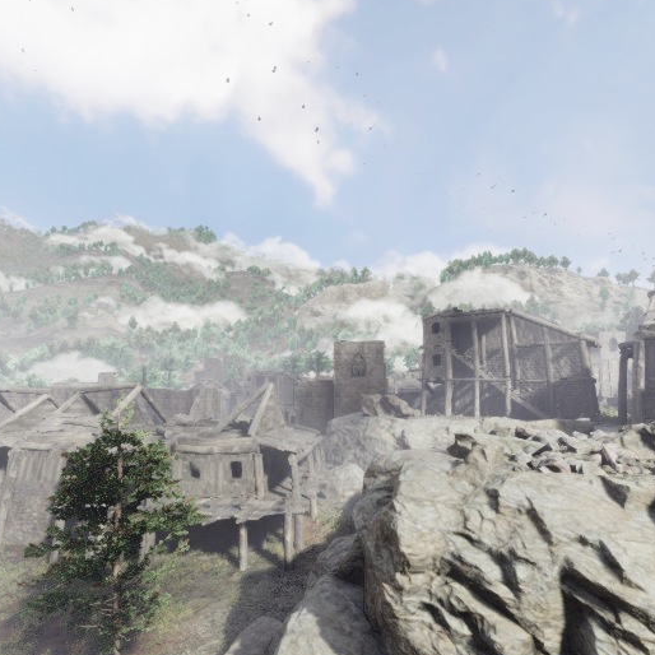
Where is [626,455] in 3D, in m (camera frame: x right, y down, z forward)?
(6.84, 2.98, 9.15)

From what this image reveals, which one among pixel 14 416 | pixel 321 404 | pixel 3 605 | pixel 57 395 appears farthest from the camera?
pixel 321 404

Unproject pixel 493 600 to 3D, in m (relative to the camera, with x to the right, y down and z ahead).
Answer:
(2.93, 4.84, 6.98)

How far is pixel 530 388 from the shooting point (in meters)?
31.9

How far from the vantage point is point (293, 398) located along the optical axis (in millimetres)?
75020

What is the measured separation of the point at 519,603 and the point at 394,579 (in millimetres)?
2256

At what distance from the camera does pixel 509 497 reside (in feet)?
26.3

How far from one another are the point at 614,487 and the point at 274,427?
21667mm

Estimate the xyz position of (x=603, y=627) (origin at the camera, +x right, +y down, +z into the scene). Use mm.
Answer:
(4318, 4728, 6180)

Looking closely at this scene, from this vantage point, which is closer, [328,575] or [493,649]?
[493,649]

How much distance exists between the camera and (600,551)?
673 cm

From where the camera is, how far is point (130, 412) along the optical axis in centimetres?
1311

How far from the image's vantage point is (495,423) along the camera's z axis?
15703 millimetres

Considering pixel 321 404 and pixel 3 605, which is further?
pixel 321 404

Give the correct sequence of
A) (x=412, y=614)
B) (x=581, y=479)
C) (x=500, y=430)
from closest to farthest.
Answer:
(x=412, y=614), (x=581, y=479), (x=500, y=430)

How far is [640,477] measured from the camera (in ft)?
27.4

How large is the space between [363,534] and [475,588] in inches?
122

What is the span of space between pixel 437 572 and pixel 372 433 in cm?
2391

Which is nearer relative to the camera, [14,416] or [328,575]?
[328,575]

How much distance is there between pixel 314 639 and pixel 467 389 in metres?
28.8

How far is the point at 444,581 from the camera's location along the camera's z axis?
24.9 ft

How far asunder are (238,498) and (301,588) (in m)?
6.19

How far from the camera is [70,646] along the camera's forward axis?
13.7 metres
